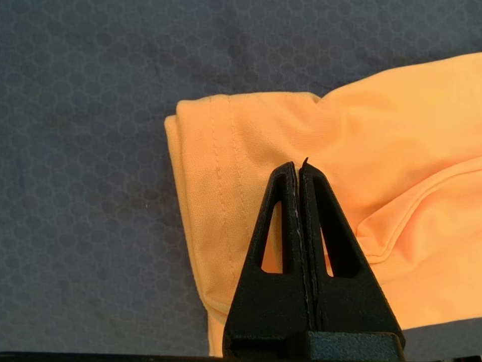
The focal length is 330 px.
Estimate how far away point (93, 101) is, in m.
0.15
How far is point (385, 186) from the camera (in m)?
0.15
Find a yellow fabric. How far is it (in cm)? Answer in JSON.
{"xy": [444, 142], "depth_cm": 15.6}
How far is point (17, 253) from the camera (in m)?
0.15
